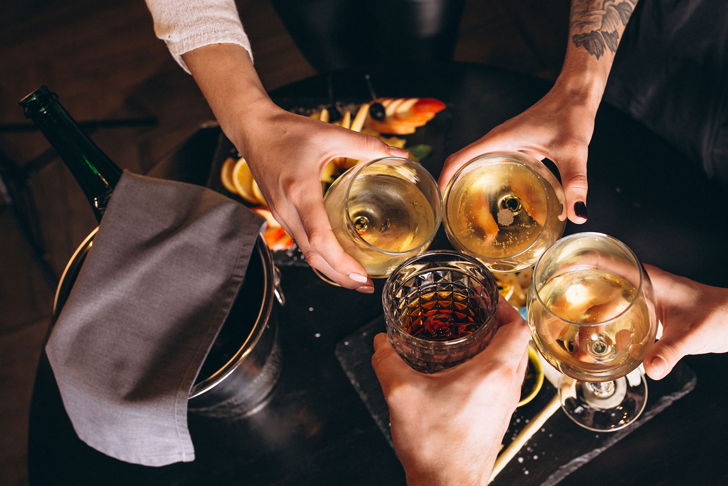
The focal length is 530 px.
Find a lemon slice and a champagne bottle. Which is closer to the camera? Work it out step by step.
Lemon slice: pixel (244, 181), depth ~ 55.7 cm
Champagne bottle: pixel (73, 147), depth ~ 46.5 cm
Depths: 46.5 < 55.7
Answer: champagne bottle
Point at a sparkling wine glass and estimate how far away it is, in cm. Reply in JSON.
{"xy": [594, 327], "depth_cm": 33.8}
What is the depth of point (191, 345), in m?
0.386
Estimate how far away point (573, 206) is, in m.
0.388
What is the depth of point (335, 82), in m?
0.601
